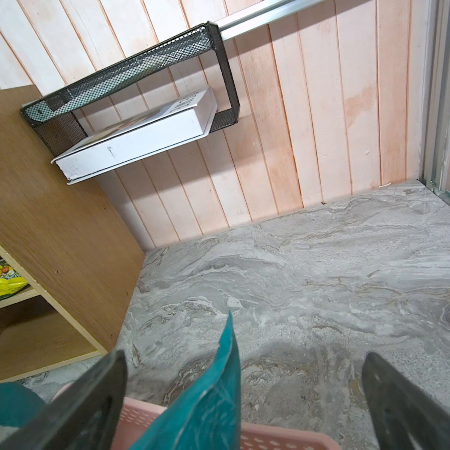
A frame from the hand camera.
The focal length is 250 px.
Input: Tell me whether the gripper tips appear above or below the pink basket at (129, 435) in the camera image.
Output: above
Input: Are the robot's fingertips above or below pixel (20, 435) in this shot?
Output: above
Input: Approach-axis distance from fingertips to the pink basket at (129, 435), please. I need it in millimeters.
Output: 96
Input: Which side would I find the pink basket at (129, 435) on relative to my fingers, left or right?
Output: left
